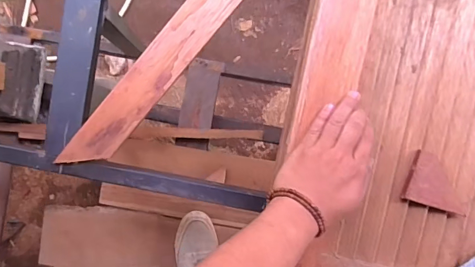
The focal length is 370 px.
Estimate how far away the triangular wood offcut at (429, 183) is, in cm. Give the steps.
Endpoints: (401, 192), (465, 213)
Physical size ≈ 8.5 cm
Apparent size = √((465 − 401)² + (213 − 192)²) = 67 px
Distance = focal length × physical size / apparent size = 370 × 8.5 / 67 = 46.9 cm
